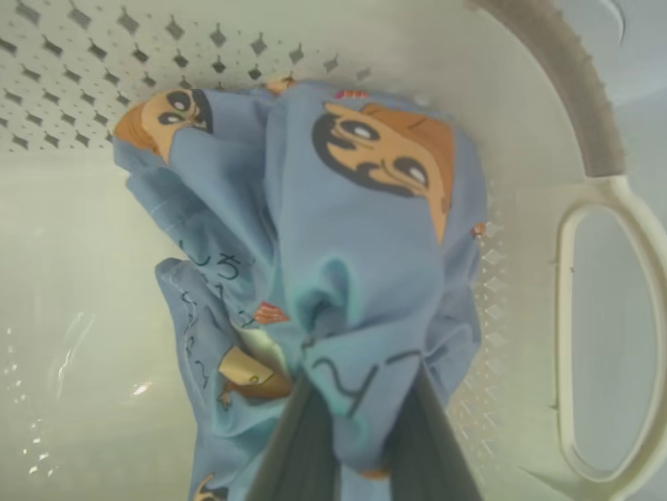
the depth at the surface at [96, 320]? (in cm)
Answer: Approximately 18.9 cm.
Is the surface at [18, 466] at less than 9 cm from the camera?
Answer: No.
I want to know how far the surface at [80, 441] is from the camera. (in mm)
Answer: I'd say 182 mm.
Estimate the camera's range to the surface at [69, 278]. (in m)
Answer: About 0.186 m.
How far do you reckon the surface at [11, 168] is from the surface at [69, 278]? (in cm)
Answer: 5.8 cm
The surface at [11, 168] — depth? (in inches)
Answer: It's 6.4 in away.
